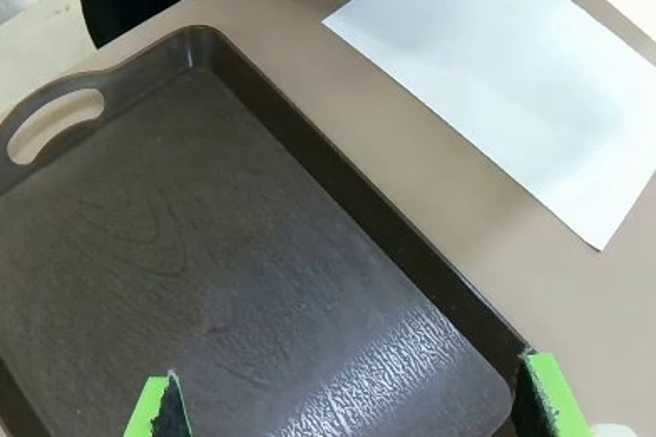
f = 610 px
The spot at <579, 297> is 0 millimeters above the table.
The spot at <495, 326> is 23 millimeters above the table.
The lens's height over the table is 390 millimeters.
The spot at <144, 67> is 21 millimeters above the table.
